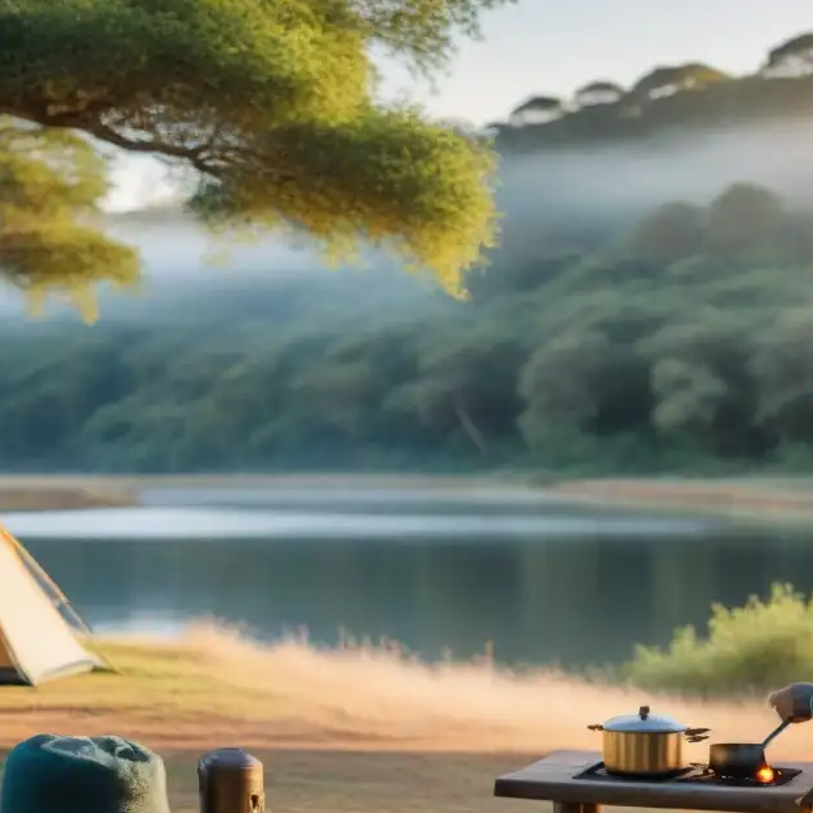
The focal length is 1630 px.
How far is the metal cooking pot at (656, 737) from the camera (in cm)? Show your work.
Endpoints: (588, 728), (709, 729)
Physical size ≈ 36.6 cm
Size in the image = √((709 - 588)² + (729 - 728)²) = 121 px
Depth = focal length × physical size / size in the image = 1630 × 36.6 / 121 = 493.0 cm
